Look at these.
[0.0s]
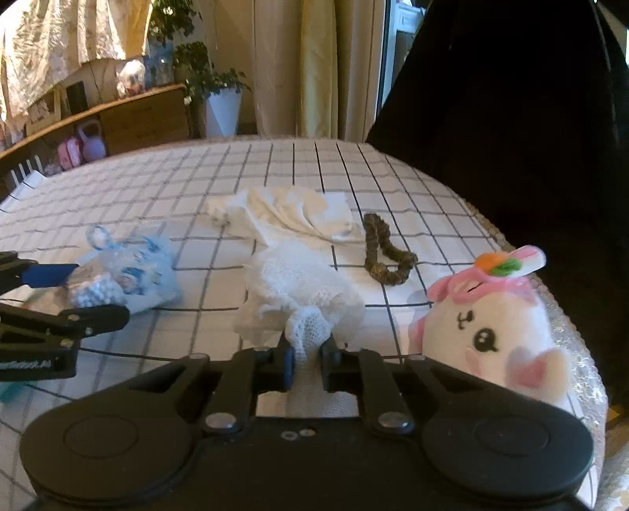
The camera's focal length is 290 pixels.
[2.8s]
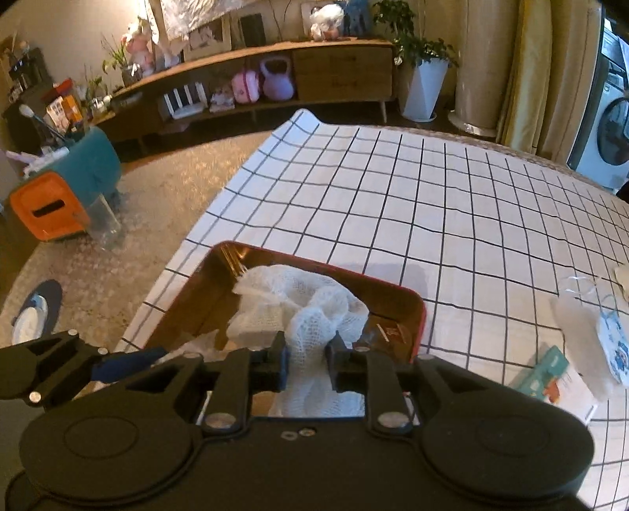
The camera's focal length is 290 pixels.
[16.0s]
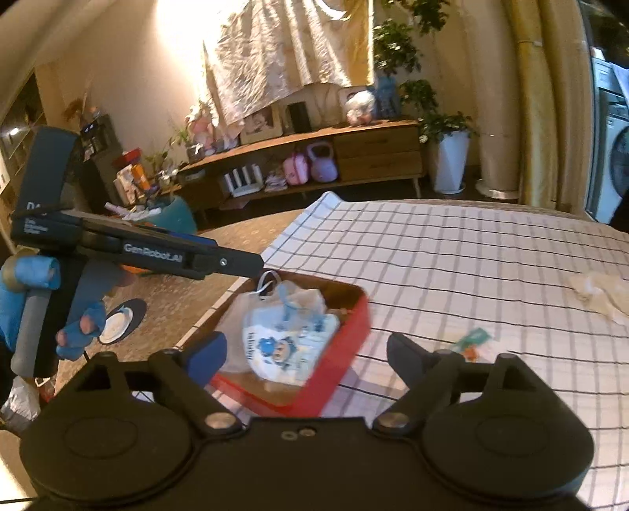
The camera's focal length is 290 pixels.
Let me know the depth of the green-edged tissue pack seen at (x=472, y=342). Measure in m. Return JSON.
{"result_m": 0.294}
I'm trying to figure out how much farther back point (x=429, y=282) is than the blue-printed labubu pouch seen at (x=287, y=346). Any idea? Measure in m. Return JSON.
{"result_m": 0.114}
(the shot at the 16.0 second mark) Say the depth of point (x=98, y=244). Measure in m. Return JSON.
{"result_m": 0.132}
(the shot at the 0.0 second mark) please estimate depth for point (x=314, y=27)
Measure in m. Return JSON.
{"result_m": 1.060}
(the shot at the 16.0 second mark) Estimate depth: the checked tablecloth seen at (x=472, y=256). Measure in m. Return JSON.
{"result_m": 0.451}
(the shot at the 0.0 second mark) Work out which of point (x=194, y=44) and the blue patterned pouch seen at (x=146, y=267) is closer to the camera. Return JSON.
{"result": "blue patterned pouch seen at (x=146, y=267)"}
